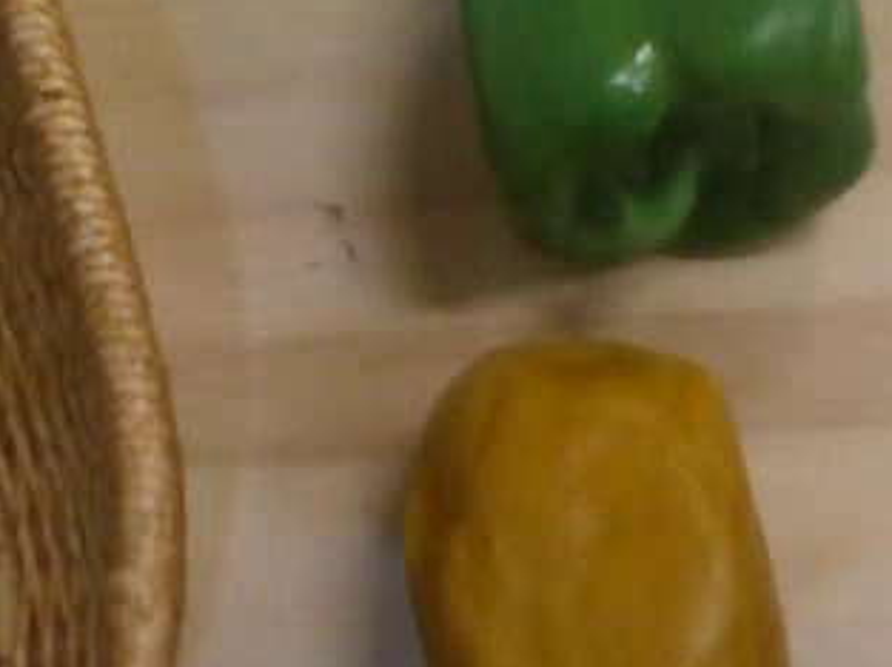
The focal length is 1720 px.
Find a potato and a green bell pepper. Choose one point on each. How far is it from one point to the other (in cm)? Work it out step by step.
Potato: at (597, 614), depth ~ 26.3 cm
Green bell pepper: at (665, 55), depth ~ 27.2 cm
Gap in the image plane ~ 8.9 cm
Depth gap = 27.2 - 26.3 = 0.9 cm
Distance = sqrt(gap in the image plane**2 + depth gap**2) = sqrt(8.9**2 + 0.9**2) = 8.9 cm
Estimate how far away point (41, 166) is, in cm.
25.9
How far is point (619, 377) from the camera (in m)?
0.276
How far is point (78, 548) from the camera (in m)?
0.303
